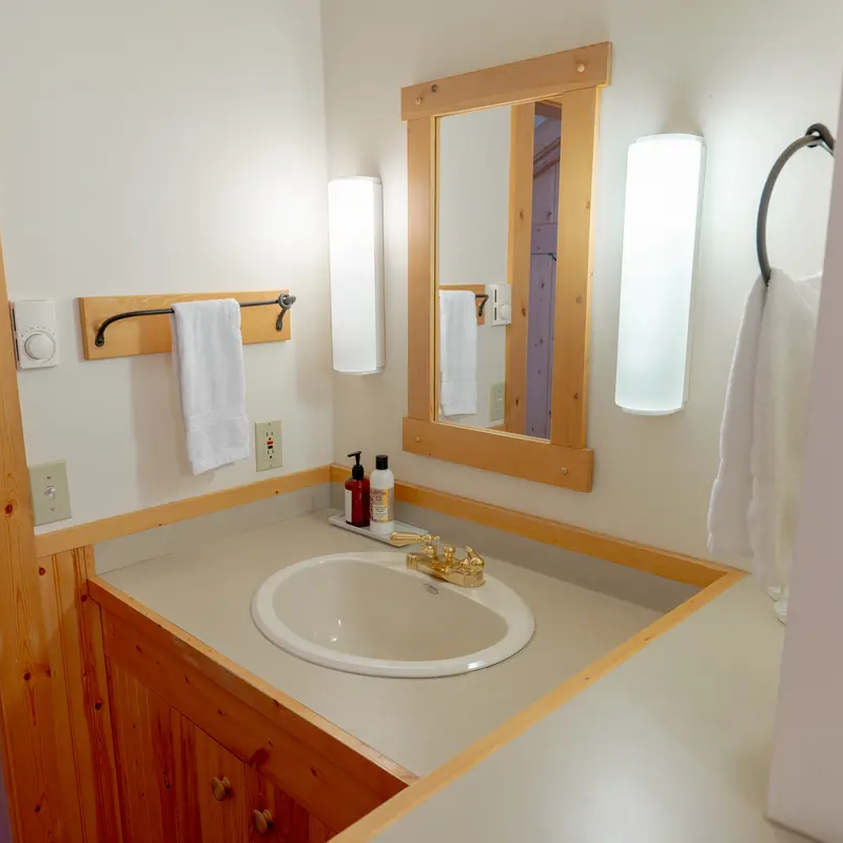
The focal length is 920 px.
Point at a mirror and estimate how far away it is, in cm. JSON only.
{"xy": [504, 266], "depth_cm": 164.4}
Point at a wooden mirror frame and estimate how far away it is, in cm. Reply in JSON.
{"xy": [569, 261], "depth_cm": 152.8}
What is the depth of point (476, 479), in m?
1.750
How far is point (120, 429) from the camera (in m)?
1.680
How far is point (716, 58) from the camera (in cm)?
132.9
